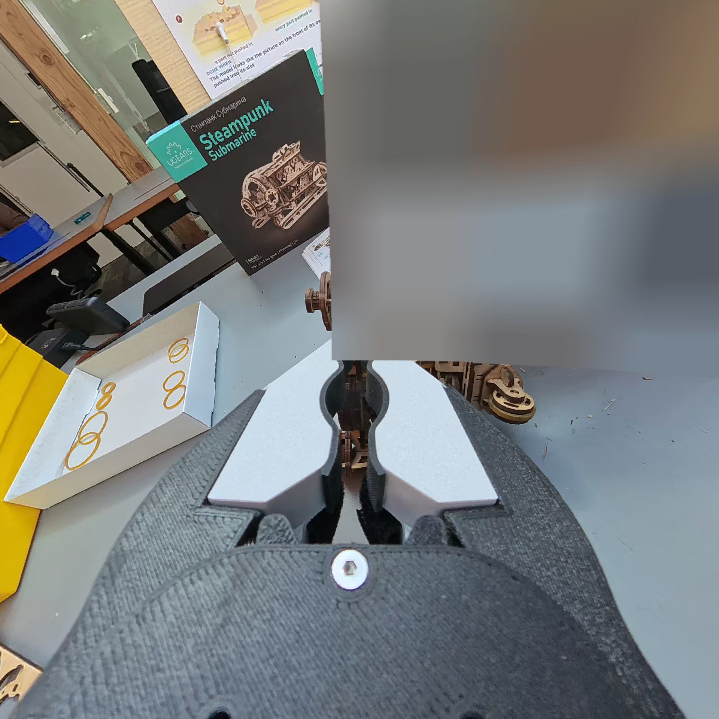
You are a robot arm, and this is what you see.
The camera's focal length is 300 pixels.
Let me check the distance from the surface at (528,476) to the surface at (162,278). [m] I'd say 0.647 meters.
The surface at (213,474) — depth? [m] Estimated at 0.070 meters.
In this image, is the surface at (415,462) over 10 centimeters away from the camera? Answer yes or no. No
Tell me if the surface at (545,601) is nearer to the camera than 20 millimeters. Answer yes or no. No
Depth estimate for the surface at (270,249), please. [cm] The camera is 41.9 centimeters from the surface at (270,249).
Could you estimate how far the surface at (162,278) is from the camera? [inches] Depth: 21.6 inches.
